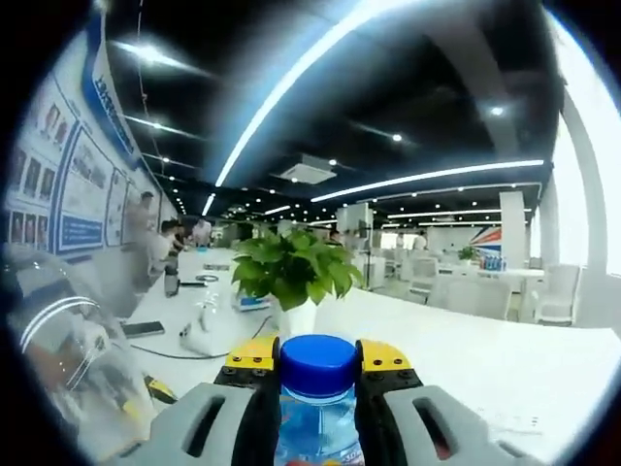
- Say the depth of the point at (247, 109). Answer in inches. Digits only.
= 91
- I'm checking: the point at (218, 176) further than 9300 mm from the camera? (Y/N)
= N
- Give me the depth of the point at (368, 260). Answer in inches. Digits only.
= 164
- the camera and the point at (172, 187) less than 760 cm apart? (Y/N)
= Y
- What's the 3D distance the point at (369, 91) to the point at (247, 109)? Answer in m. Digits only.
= 1.63
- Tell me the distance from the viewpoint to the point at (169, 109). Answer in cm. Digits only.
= 202
